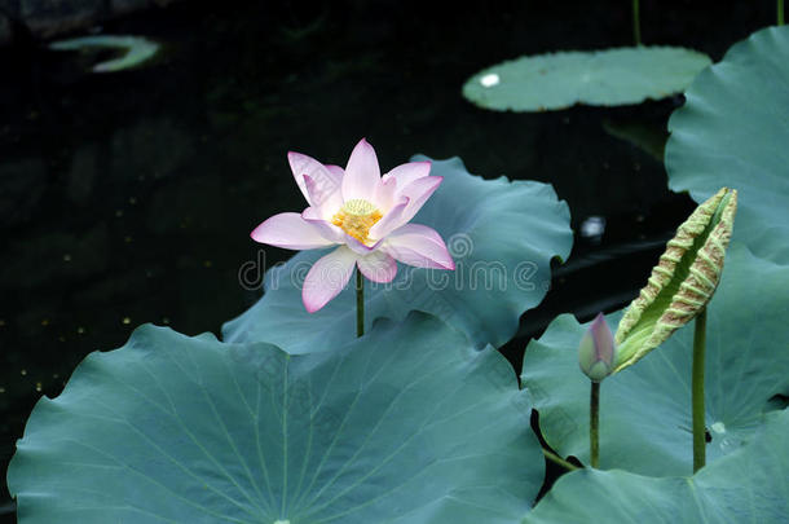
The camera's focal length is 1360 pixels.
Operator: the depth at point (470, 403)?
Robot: 128 cm
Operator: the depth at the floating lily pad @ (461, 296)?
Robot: 145 cm
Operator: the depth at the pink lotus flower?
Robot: 134 cm
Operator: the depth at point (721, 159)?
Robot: 162 cm
